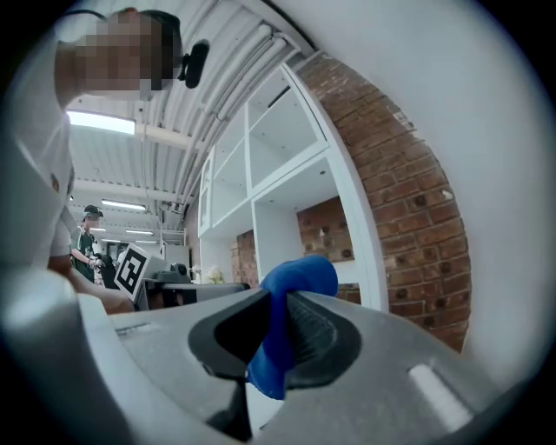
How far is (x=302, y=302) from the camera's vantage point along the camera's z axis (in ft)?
0.272

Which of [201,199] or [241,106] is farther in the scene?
[241,106]

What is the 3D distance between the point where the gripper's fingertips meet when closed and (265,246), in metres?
0.294

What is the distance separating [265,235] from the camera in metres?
0.409

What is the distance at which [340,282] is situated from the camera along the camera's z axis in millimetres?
205

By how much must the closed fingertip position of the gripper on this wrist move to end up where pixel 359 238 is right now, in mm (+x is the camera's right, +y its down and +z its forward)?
(138, -26, 87)

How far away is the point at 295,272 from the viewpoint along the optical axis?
0.112 m

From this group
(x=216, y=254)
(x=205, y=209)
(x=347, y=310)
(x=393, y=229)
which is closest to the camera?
(x=347, y=310)

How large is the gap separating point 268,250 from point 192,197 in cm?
291.7

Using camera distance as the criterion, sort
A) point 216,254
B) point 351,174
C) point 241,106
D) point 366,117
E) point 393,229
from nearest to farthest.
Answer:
point 351,174 → point 393,229 → point 366,117 → point 216,254 → point 241,106

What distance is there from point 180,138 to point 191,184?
86.7 centimetres

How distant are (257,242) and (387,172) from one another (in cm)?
52.8

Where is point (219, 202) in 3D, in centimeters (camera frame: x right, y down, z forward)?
(-36.6, -11.8, 75.7)

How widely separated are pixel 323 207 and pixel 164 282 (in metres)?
0.582

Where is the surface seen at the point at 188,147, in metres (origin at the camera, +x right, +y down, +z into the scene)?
(-1.137, -0.947, 1.327)

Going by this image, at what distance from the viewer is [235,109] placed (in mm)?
1066

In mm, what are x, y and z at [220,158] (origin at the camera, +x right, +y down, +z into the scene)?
(-418, -453, 833)

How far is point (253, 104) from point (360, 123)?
57.5cm

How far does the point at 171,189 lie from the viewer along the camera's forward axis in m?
2.496

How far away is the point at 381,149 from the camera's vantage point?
1.309 ft

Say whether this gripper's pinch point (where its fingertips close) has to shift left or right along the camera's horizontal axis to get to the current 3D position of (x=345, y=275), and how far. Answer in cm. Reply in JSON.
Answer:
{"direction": "right", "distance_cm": 12.1}

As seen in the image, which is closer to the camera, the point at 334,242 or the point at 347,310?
the point at 347,310

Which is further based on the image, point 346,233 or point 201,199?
point 201,199

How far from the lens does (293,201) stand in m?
0.449

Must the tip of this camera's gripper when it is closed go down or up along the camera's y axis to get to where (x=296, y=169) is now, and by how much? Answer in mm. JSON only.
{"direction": "up", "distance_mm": 179}

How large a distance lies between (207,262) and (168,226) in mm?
4081

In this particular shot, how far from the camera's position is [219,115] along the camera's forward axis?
3.445 ft
